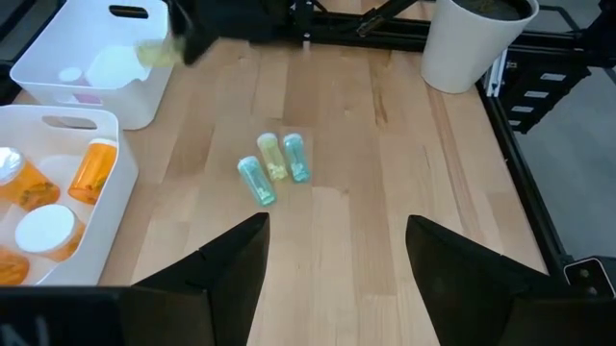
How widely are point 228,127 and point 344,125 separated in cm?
16.8

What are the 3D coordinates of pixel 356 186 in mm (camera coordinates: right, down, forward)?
(60, 14, 407)

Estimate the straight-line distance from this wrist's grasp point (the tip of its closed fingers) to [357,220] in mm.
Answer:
278

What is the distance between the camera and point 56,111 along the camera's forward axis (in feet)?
1.11

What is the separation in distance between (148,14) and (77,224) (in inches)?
13.74

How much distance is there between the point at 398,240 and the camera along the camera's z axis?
37.1 cm

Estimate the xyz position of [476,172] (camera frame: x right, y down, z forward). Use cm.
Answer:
(23.4, -0.6, 43.8)

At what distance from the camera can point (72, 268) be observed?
27.1cm

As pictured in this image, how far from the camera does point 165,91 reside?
1.548 ft

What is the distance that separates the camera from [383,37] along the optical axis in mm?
565

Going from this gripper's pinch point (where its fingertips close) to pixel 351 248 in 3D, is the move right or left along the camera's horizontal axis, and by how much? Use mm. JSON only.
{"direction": "right", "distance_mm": 37}

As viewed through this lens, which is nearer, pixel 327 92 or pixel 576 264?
pixel 576 264

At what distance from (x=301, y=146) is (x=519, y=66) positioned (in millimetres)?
488

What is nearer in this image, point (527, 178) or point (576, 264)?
point (576, 264)

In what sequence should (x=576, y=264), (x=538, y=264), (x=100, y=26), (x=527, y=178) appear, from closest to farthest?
(x=576, y=264) < (x=538, y=264) < (x=527, y=178) < (x=100, y=26)

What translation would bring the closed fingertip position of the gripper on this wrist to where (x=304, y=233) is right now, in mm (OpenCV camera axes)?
(-17, 48, 258)

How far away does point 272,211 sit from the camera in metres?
0.38

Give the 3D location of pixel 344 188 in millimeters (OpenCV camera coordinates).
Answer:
(43, 16, 404)

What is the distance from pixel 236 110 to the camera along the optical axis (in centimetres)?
46.4

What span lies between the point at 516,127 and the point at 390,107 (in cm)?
41.8

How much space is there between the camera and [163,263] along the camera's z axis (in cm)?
33.5

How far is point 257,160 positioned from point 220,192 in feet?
0.22

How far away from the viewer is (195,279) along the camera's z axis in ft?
0.20

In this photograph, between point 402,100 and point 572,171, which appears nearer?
point 402,100

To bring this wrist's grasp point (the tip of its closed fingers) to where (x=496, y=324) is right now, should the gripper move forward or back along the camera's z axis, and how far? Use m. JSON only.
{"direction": "back", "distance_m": 0.049}

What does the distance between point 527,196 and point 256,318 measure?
0.38 m

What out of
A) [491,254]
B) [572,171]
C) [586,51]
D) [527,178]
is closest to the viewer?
[491,254]
